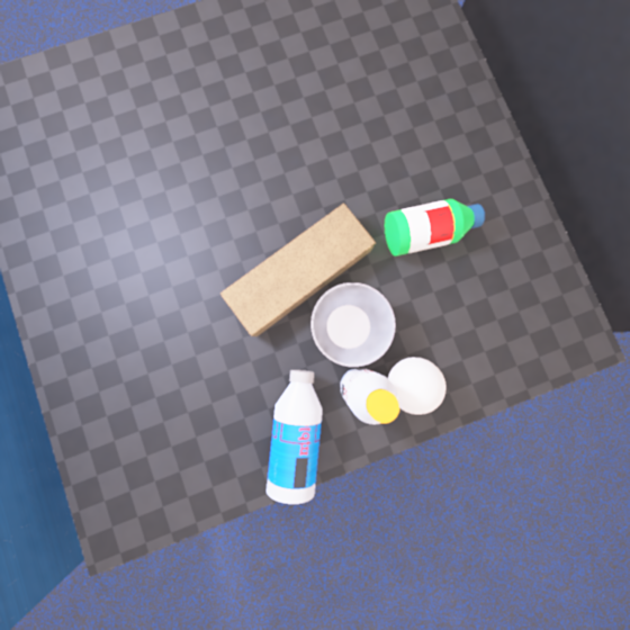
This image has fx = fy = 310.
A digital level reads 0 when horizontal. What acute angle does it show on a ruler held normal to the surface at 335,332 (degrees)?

89°

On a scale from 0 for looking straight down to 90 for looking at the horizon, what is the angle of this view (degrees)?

6°

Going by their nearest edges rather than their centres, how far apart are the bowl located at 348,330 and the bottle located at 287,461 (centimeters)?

2.8 centimetres

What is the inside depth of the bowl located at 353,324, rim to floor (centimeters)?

4.8 centimetres

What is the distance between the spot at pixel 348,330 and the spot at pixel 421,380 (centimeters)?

11.7 centimetres

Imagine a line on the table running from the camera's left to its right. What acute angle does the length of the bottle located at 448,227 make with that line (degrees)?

13°

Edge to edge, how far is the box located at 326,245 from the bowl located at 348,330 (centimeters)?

1.7 centimetres

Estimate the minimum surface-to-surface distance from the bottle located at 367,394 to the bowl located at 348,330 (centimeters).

0.7 centimetres

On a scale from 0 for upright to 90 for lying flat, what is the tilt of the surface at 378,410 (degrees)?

90°

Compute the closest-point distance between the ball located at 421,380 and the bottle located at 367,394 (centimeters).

0.6 centimetres

